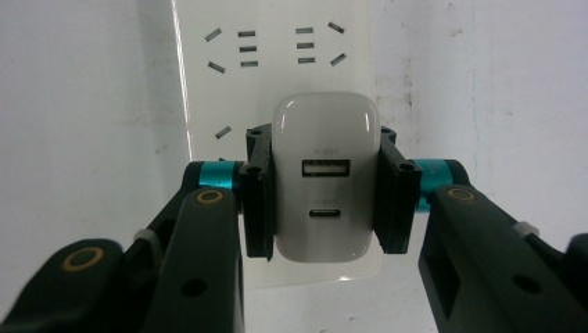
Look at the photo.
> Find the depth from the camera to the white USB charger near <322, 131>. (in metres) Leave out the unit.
0.085
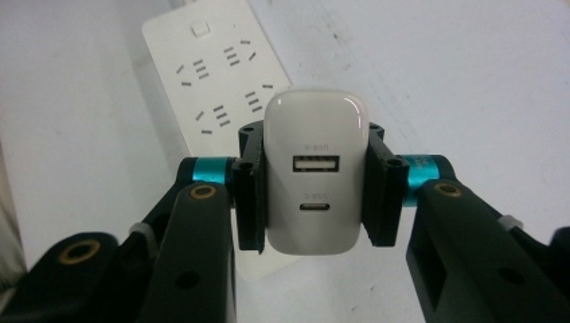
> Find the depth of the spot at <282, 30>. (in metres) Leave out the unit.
0.263
